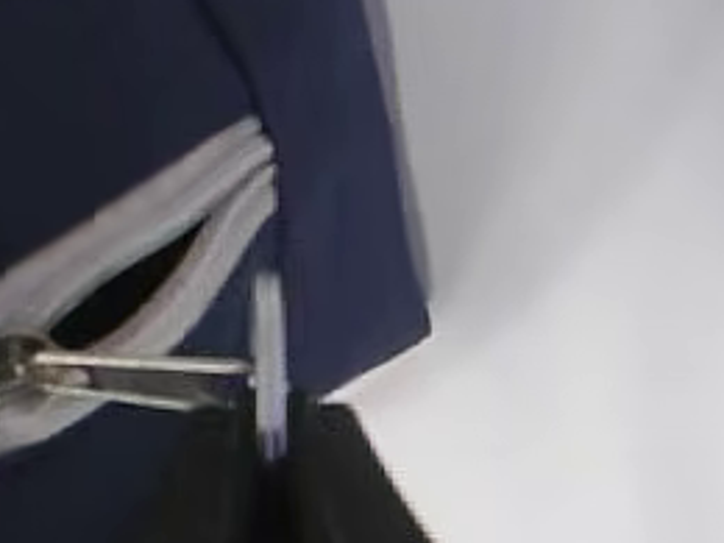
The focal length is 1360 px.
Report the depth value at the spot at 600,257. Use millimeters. Its depth is about 307mm.
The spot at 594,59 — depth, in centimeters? The camera is 29.9cm from the spot at 594,59.
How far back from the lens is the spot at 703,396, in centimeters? Its depth is about 30.7cm.
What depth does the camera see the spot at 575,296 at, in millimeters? Somewhere near 310mm.
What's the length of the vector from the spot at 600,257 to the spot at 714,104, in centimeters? My estimate is 4.1cm.
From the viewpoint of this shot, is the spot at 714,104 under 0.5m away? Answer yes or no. yes
